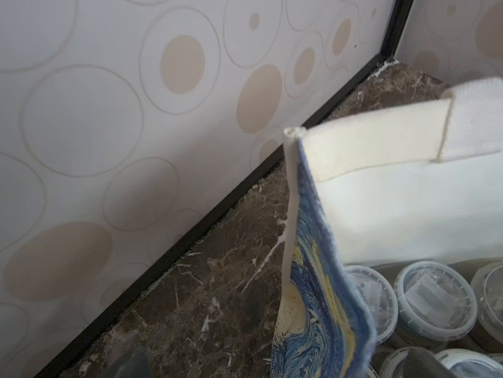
Input: Give the along-axis distance from the fingertip plane to the seed jars at pixel (434, 299). Measure in millimeters.
Output: 118 mm
Input: To get my fingers lined up with the seed jars at pixel (434, 299), which way and how far do I move sideways (millimeters)?
Output: 143 mm right
